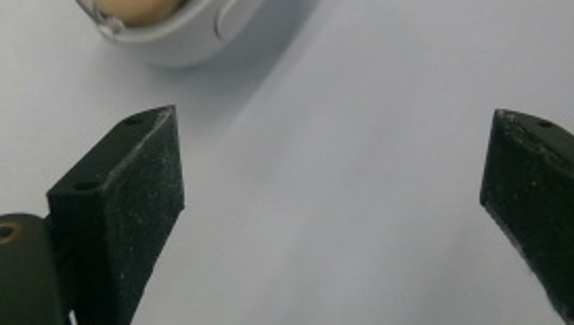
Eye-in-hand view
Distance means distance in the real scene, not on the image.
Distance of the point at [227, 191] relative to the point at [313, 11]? 11.0 cm.
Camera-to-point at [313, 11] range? 25.1 cm.
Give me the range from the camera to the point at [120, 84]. 24.6 cm.
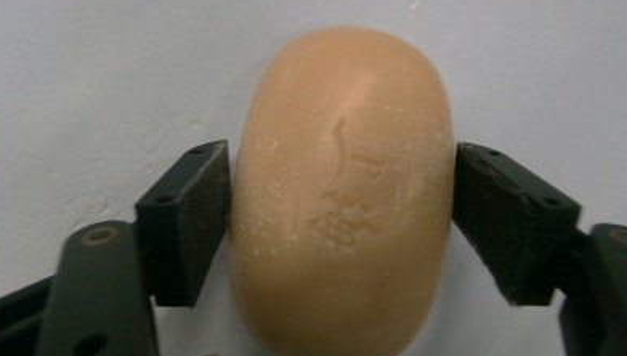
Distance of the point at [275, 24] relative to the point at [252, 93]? 2.5 cm.
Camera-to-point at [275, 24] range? 11.6 cm.
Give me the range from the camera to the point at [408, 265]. 7.9 cm.
